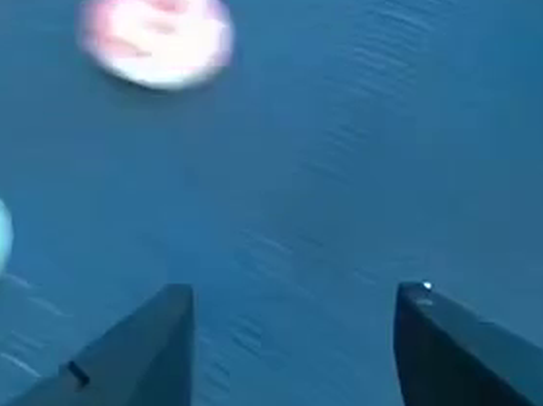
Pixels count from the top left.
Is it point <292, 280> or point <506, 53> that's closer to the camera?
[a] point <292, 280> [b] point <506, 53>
a
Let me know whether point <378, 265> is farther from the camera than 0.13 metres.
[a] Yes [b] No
a
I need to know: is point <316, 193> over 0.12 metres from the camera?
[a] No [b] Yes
b
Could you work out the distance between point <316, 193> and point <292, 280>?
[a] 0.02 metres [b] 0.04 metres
b
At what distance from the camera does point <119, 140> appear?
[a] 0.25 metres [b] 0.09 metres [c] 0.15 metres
a
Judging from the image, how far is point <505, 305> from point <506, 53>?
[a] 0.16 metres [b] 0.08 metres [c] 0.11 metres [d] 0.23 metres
c
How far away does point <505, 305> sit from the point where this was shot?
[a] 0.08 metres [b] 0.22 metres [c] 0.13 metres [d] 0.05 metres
b
